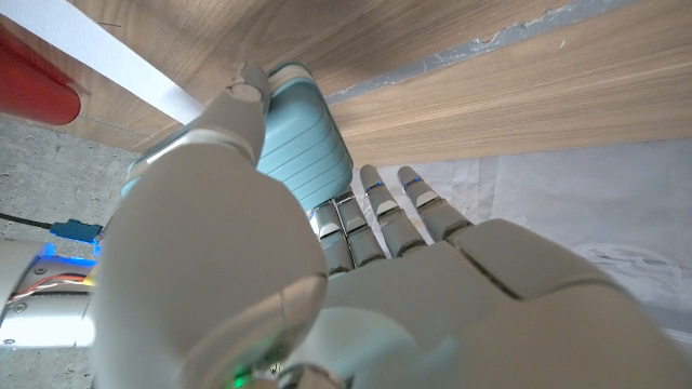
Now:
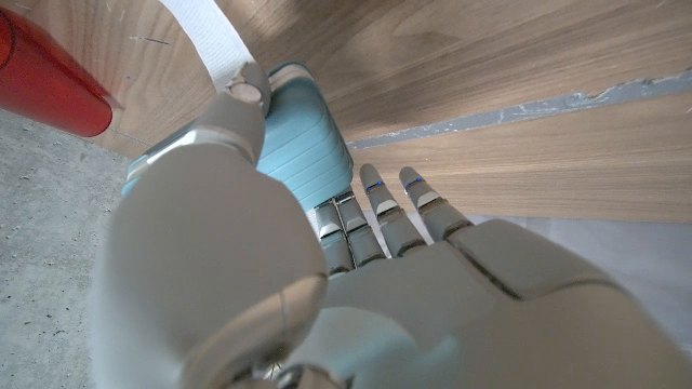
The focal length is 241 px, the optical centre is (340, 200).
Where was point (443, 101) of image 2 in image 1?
[374, 56]
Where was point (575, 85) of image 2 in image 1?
[471, 33]
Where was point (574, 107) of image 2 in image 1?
[477, 52]
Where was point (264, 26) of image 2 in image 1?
[203, 3]
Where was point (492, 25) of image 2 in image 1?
out of view
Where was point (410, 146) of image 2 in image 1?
[361, 101]
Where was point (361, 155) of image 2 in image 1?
hidden
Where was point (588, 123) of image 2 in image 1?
[494, 65]
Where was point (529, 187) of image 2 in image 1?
[471, 128]
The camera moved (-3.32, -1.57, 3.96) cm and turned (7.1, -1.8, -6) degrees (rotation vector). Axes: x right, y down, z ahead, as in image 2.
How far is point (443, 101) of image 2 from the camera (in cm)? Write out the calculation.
Same point in image 1: (374, 56)
Lens distortion: small, but non-square pixels can throw off triangulation
Estimated depth ≈ 19.2 cm
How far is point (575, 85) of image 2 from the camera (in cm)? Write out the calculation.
Same point in image 1: (471, 33)
Lens distortion: small, but non-square pixels can throw off triangulation
Estimated depth ≈ 15.3 cm
